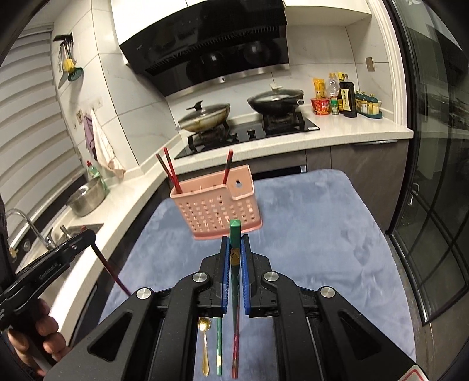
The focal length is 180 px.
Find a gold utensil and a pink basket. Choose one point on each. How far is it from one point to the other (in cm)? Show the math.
Gold utensil: at (204, 323), depth ≈ 26.7 cm
Pink basket: at (207, 204), depth ≈ 39.6 cm
Difference across the image ≈ 21.2 cm
Depth difference = 39.6 − 26.7 = 12.9 cm
Straight-line distance = √(difference across the image² + depth difference²) = √(21.2² + 12.9²) = 24.8 cm
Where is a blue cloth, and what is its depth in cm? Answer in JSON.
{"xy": [319, 236], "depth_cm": 37.0}
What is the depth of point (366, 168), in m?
0.723
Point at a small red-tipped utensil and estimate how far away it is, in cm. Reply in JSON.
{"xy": [225, 180], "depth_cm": 37.3}
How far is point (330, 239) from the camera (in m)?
0.352
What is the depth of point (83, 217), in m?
0.699
